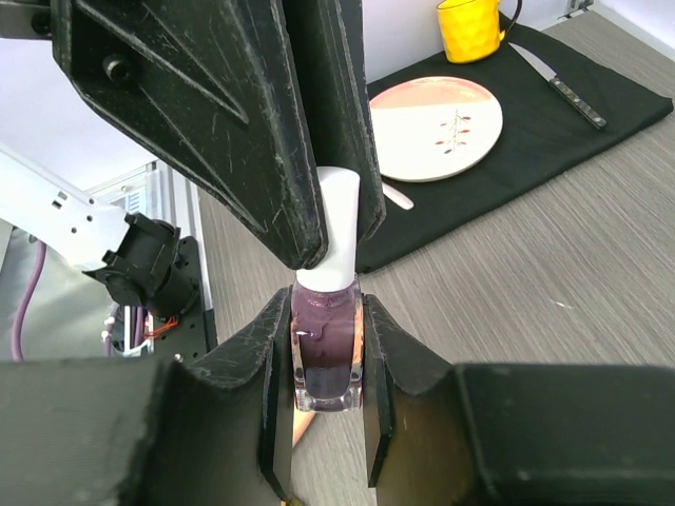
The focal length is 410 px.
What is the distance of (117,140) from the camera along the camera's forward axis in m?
0.682

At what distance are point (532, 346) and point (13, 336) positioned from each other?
504 millimetres

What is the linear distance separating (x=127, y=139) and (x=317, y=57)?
695 millimetres

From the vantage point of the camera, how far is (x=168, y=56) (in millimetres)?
97

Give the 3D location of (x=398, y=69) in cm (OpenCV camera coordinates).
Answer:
(10.3, -32.0, 71.7)

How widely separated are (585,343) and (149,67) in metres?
0.430

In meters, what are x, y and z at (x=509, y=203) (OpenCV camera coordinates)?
(0.208, -0.059, 0.500)

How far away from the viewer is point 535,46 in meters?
0.624

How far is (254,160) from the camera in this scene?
0.320 feet

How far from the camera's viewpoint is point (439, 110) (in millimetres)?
601

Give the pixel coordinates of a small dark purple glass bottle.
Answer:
[327,364]

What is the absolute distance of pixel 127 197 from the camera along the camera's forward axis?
2.287ft

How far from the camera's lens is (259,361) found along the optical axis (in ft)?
0.273

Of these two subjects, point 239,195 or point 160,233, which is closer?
point 239,195

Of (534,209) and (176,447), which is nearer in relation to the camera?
(176,447)

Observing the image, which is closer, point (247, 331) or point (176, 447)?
point (176, 447)

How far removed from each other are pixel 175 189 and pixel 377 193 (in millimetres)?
635

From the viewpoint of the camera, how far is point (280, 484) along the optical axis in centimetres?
9.3
